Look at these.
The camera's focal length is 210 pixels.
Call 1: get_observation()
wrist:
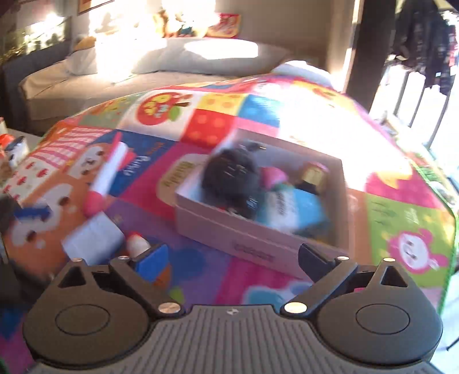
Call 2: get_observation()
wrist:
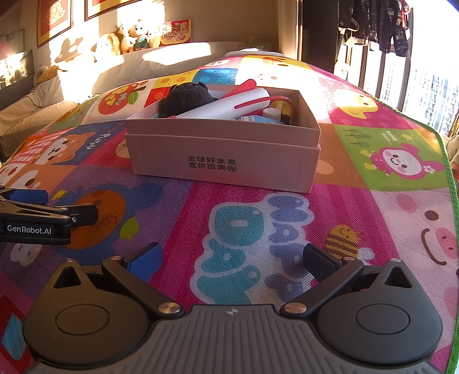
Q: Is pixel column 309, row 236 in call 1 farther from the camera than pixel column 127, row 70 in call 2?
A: Nope.
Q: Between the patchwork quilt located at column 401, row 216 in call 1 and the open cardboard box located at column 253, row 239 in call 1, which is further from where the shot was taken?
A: patchwork quilt
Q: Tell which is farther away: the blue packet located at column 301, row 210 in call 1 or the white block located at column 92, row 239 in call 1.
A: blue packet
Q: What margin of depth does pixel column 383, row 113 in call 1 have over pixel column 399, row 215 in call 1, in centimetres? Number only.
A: 175.9
